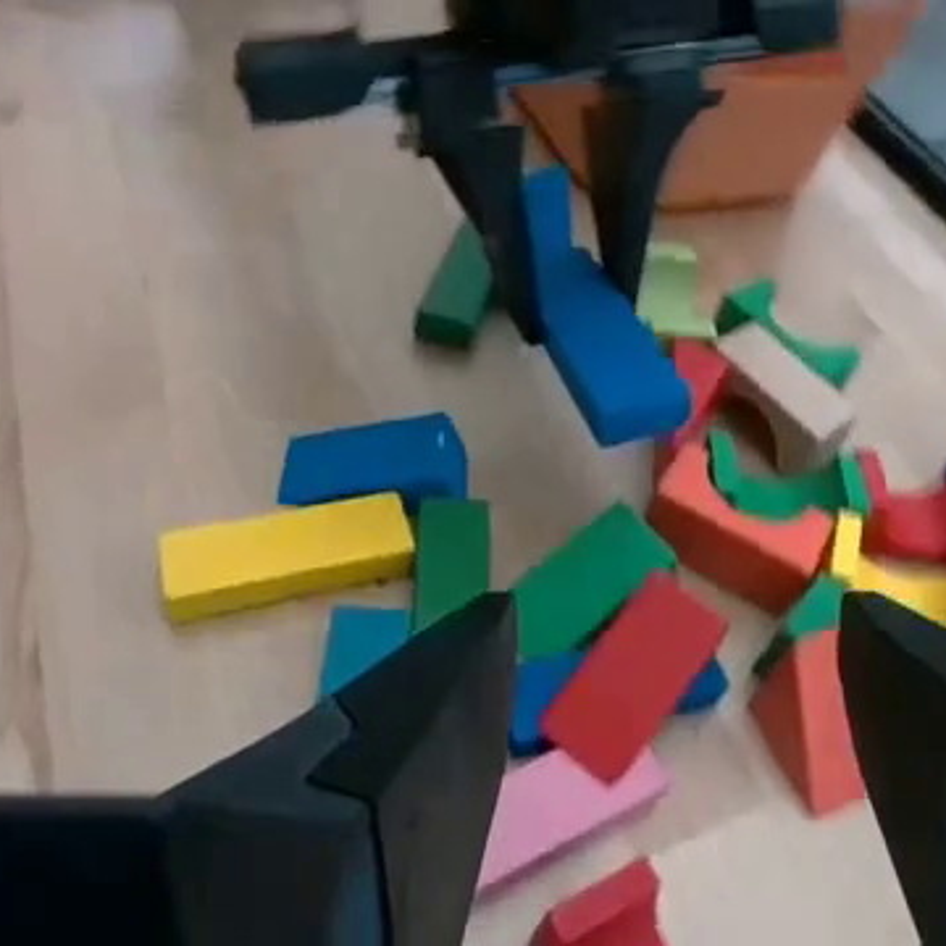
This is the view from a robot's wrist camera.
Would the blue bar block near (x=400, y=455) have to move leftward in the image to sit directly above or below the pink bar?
no
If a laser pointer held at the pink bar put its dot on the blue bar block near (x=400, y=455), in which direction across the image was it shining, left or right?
left
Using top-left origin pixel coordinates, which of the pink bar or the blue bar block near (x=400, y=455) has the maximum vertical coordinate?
the pink bar
